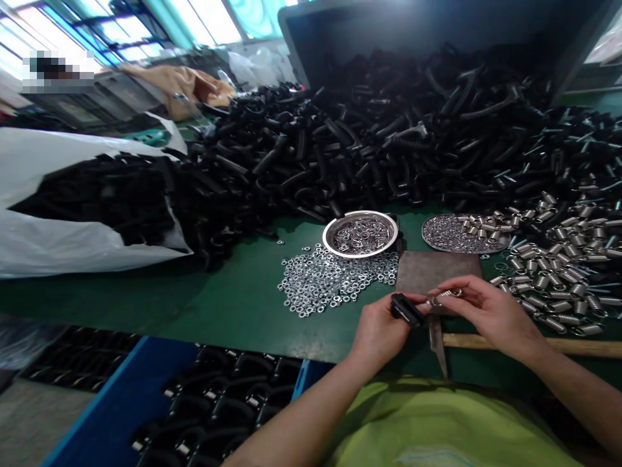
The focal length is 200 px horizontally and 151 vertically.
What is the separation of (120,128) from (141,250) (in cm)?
185.6

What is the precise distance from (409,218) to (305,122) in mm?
397

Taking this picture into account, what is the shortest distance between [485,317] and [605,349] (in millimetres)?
222

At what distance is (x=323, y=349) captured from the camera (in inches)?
13.46

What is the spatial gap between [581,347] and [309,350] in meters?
0.40

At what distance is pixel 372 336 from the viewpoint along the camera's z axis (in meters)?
0.22

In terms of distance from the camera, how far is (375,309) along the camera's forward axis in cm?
24.3

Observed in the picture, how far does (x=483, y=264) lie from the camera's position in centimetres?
30.8

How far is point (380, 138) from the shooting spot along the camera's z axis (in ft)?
1.42

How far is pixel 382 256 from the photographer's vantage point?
404 millimetres

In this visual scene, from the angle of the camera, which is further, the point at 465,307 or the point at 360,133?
the point at 360,133

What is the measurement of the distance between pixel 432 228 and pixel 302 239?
321mm

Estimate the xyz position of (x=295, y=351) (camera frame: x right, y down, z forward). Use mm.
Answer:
(-21, 260, 360)

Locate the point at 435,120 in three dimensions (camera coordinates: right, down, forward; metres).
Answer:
(0.272, -0.339, 0.389)

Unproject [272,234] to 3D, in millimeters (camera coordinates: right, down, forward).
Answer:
(-88, 1, 571)

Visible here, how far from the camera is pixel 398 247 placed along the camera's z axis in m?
0.41

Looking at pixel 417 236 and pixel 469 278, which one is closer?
pixel 469 278

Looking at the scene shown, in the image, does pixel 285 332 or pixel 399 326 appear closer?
pixel 399 326

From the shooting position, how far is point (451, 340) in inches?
9.65

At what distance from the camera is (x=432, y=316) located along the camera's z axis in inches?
10.58

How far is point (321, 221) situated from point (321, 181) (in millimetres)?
135
